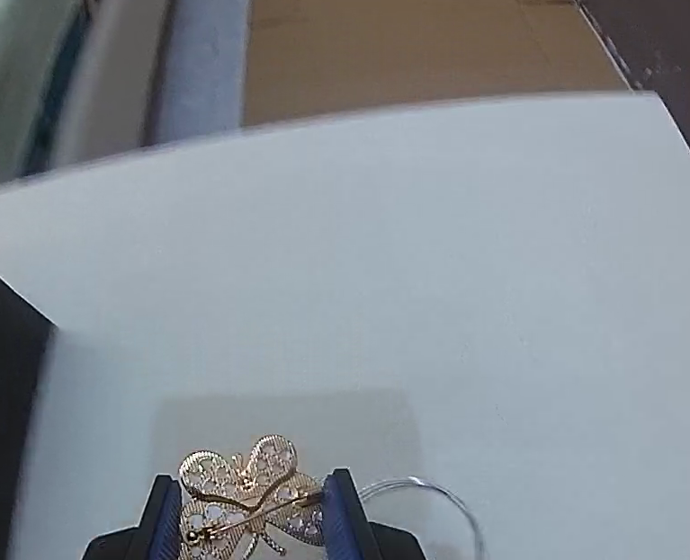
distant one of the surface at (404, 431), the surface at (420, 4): surface at (420, 4)
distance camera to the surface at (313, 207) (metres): 0.222
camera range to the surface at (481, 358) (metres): 0.184
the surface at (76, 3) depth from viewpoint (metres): 0.571
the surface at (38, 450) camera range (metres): 0.182
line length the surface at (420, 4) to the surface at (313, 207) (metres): 0.944
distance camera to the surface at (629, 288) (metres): 0.189
